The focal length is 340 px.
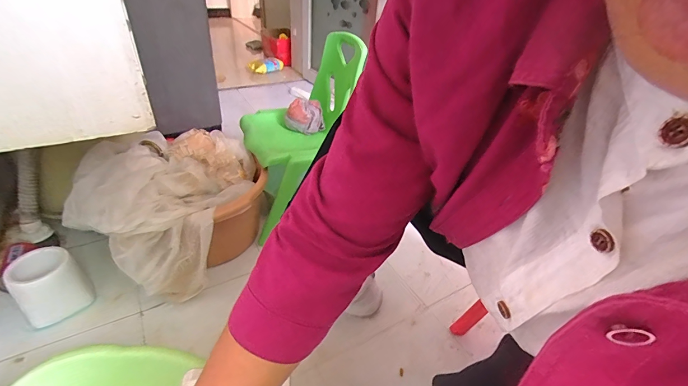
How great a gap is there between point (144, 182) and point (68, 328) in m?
0.349

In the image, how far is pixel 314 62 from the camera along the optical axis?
2030mm

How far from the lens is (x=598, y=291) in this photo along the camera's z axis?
17.7cm

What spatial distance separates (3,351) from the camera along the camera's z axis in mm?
665

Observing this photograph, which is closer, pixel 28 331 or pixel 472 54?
pixel 472 54

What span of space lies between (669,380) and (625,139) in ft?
0.318

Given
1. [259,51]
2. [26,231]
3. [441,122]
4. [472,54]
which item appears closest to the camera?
[472,54]

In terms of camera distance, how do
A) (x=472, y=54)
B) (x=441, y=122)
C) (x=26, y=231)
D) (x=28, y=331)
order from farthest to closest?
(x=26, y=231) → (x=28, y=331) → (x=441, y=122) → (x=472, y=54)

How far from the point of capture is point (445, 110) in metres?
0.200

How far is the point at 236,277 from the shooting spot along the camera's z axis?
0.851 metres

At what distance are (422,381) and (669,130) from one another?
0.692 m

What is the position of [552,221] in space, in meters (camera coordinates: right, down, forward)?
(0.126, 0.017, 0.203)

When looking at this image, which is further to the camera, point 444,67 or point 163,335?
point 163,335

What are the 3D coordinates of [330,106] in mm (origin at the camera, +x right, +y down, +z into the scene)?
(-43, -272, 1052)

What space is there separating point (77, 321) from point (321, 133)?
2.429 ft

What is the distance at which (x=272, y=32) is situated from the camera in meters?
2.318

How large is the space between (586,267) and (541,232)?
0.098 feet

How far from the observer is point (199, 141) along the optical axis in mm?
888

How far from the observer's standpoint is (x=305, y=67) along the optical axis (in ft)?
6.755

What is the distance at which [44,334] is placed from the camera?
0.698 m

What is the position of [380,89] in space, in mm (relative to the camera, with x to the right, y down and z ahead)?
(28, -79, 255)

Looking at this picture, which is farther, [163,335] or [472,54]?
[163,335]

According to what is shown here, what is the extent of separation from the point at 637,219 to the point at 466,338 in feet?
2.287
